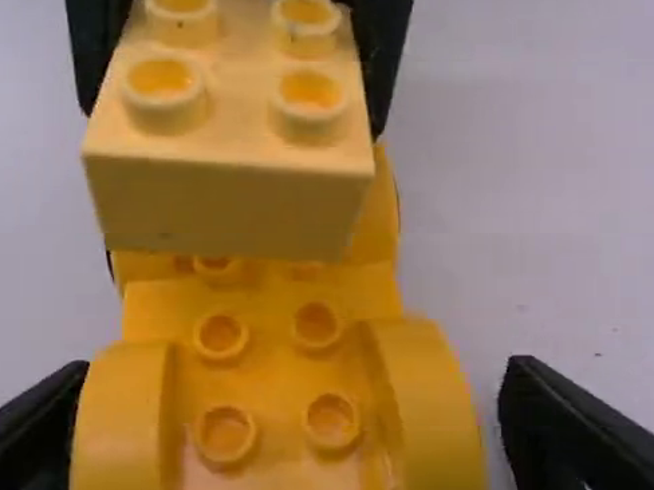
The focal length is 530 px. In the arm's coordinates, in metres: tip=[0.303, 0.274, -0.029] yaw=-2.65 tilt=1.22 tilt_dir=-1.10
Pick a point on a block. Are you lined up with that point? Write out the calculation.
Block: at (225, 201)
Where the gripper would land if lowered straight down: (304, 388)
Offset right in the image ≈ -0.011 m
Offset up in the image ≈ 0.003 m
Image right, in the arm's axes = (cos(yaw), sin(yaw)) = (cos(-2.65), sin(-2.65)) = (-0.882, -0.472)
Image up, in the arm's axes = (-sin(yaw), cos(yaw)) = (0.472, -0.882)
Move = offset right × image right + offset up × image up = -0.011 × (-0.882, -0.472) + 0.003 × (0.472, -0.882) = (0.011, 0.003) m
Goal = tip + move = (0.303, 0.274) + (0.011, 0.003) = (0.314, 0.277) m
Length of the move = √(0.011² + 0.003²) = 0.011 m
Lined up (within 0.02 m)? 0.011 < 0.02, so yes
